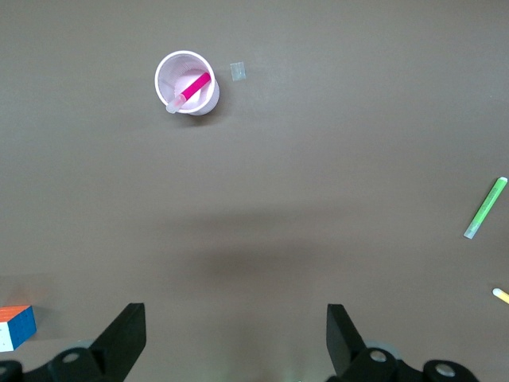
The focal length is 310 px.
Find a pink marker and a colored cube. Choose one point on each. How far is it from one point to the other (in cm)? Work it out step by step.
Pink marker: pixel (172, 107), depth: about 45.3 cm
Colored cube: pixel (17, 318), depth: about 59.0 cm
Offset in the image plane: about 49.9 cm
Depth offset = 59.0 - 45.3 = 13.7 cm
Total distance = sqrt(offset in the image plane^2 + depth offset^2) = sqrt(49.9^2 + 13.7^2) = 51.7 cm
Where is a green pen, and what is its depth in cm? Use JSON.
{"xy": [478, 222], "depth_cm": 60.1}
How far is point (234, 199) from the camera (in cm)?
58.9
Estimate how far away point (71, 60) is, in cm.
53.8
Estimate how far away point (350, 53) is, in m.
0.543
